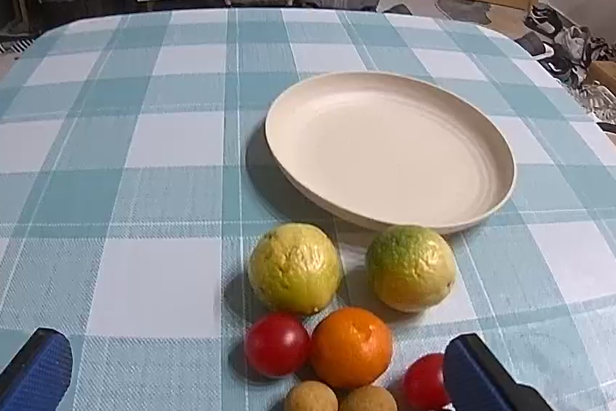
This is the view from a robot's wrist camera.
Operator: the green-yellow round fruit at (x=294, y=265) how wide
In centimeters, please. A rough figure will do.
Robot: 5 centimeters.
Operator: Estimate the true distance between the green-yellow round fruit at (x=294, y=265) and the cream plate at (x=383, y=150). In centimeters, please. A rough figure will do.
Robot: 17 centimeters.
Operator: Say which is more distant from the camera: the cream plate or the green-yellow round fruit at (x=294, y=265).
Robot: The cream plate.
